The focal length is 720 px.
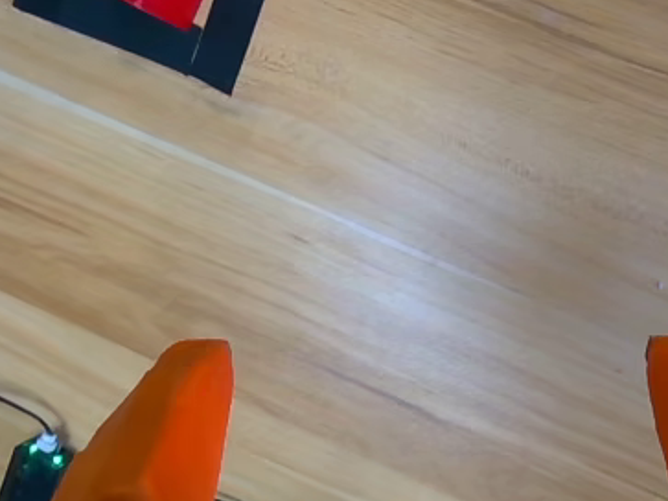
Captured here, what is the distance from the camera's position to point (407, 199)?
0.289 m

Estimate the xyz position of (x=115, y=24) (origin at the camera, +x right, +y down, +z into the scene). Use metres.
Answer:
(-0.088, -0.091, 0.314)

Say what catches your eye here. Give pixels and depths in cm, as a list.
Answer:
- wooden worktop (429, 280): 29.0 cm

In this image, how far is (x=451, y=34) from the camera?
279 mm

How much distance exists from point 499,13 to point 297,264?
0.125 metres

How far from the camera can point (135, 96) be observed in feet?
1.032

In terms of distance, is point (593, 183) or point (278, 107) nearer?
point (593, 183)

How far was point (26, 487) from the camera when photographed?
332 millimetres

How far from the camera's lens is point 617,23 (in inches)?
10.35

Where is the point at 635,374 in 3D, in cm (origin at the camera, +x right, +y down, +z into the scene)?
(12.0, 4.9, 27.2)

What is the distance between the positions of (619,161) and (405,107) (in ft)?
0.276

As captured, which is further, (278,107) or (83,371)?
(83,371)

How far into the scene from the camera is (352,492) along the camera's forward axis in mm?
307

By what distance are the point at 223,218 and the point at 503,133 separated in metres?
0.119

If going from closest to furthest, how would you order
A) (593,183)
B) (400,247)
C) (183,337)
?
(593,183) → (400,247) → (183,337)

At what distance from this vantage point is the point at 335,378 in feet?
0.998

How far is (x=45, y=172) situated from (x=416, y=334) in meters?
0.175

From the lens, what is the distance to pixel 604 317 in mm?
273
